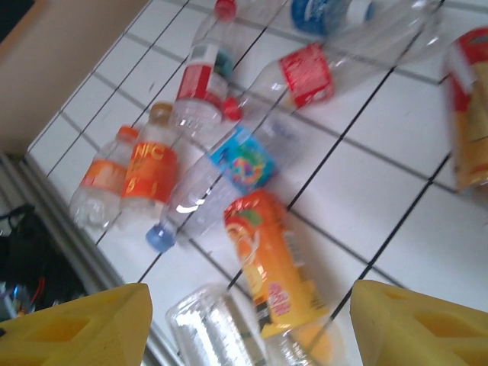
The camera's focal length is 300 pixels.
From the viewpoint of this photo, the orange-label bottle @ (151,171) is 0.357m away.
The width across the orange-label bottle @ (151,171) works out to 0.057m.
